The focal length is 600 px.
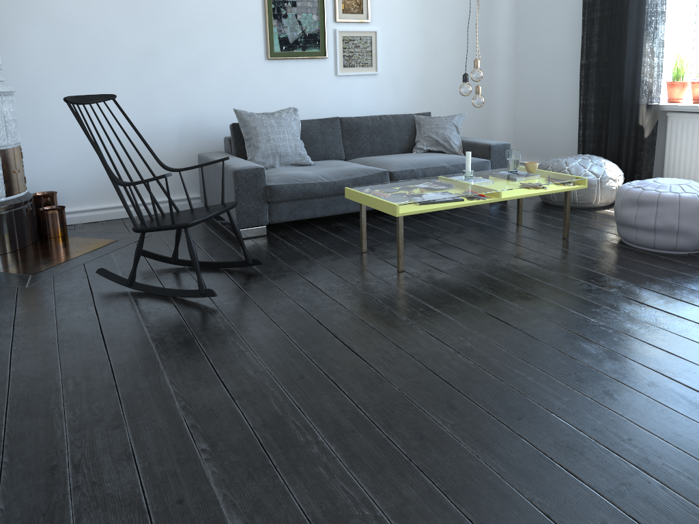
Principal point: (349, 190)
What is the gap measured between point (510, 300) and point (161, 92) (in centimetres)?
322

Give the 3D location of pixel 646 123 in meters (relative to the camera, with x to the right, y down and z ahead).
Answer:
(2.40, -0.54, 4.84)

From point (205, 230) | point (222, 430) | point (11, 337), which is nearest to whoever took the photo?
point (222, 430)

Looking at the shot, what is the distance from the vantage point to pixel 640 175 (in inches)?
195

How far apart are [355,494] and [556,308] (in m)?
1.53

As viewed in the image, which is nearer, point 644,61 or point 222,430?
point 222,430

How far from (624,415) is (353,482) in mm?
906

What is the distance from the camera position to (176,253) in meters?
3.47

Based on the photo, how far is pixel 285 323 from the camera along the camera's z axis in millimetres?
2669

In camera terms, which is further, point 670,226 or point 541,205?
point 541,205

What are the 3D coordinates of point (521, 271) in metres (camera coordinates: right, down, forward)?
(0.93, 0.44, 3.26)

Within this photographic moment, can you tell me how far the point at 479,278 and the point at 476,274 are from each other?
64 mm

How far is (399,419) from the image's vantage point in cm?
190

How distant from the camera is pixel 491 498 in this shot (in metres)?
1.54

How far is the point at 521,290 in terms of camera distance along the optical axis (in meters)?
2.99

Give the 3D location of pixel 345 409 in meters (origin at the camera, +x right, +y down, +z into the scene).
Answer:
(-0.01, 0.72, 1.97)

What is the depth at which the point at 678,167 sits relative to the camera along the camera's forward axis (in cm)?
485

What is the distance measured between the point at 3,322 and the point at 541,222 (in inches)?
132

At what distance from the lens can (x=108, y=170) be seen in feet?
9.92

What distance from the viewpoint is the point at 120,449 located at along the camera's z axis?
179cm

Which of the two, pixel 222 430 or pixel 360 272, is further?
pixel 360 272

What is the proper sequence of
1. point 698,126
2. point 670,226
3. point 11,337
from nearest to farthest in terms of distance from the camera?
1. point 11,337
2. point 670,226
3. point 698,126

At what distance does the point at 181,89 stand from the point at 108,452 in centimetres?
350
